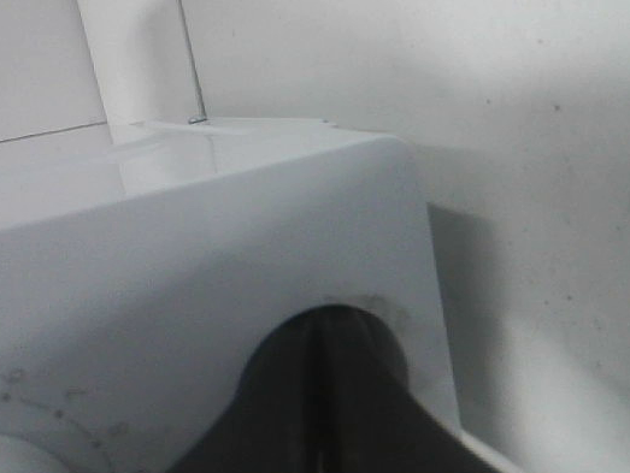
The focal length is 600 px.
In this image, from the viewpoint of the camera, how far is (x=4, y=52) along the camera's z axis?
2.488 feet

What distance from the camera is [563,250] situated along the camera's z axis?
108mm

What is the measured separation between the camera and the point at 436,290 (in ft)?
0.392

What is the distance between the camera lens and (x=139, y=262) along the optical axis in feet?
0.313

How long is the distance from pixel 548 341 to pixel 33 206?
0.318 ft

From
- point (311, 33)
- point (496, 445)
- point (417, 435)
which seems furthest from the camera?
point (311, 33)

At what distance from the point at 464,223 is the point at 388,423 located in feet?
0.205

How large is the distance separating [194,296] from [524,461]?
0.082 meters

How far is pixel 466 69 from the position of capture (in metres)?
0.120

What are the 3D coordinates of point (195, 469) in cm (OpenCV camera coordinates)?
(-1.3, 2.5, 6.6)

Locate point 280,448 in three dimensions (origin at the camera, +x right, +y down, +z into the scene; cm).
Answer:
(-0.4, 2.5, 7.3)

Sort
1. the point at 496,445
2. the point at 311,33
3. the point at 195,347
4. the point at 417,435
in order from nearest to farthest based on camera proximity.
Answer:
the point at 417,435, the point at 195,347, the point at 496,445, the point at 311,33

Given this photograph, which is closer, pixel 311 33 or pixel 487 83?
pixel 487 83

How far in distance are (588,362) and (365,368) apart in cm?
4.2

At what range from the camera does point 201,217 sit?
9.8 centimetres

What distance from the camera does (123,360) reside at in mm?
97

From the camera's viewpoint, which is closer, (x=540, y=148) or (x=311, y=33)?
(x=540, y=148)

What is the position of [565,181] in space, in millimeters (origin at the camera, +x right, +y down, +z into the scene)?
(42, -9, 103)

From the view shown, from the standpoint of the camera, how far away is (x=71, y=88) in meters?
0.811

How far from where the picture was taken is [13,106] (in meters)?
0.781

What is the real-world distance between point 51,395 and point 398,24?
0.342 ft

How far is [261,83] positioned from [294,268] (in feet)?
0.465
